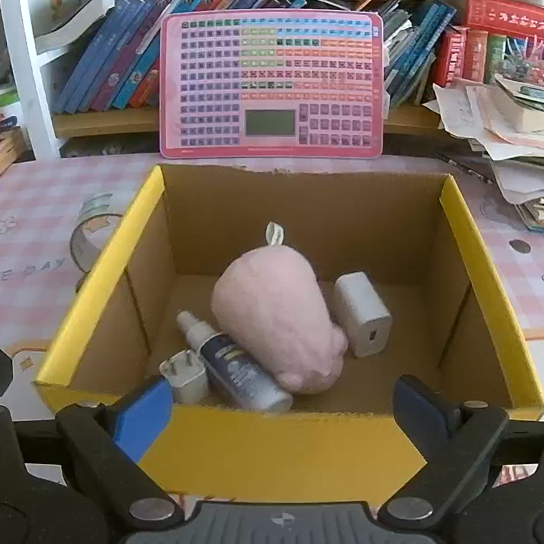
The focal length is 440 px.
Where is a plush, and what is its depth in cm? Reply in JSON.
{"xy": [270, 303], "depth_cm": 28.4}
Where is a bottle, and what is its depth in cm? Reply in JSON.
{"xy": [237, 372], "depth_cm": 29.0}
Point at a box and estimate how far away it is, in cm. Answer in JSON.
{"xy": [404, 229], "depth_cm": 35.6}
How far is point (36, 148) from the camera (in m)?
0.619
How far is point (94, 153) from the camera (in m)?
0.684
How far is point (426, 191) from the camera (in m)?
0.333
